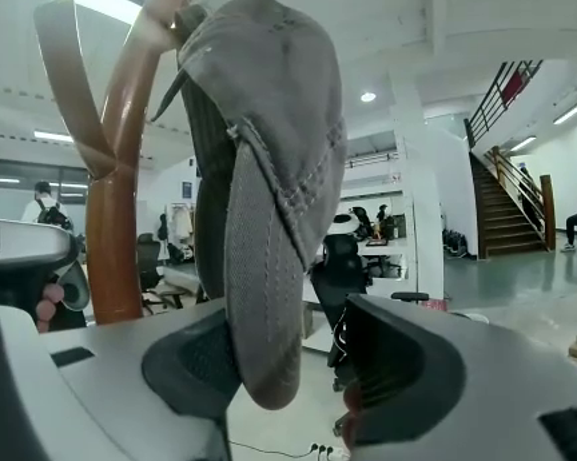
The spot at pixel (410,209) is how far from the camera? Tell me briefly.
Depth: 1.18 m.
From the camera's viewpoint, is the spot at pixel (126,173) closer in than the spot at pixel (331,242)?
Yes.
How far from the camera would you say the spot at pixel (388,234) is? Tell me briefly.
Its depth is about 1.59 m.
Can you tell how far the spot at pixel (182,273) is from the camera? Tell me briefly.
4.03 m or so.
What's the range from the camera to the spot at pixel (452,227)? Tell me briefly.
Estimated at 3.52 m.
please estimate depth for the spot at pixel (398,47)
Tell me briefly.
It's 1.34 m away.
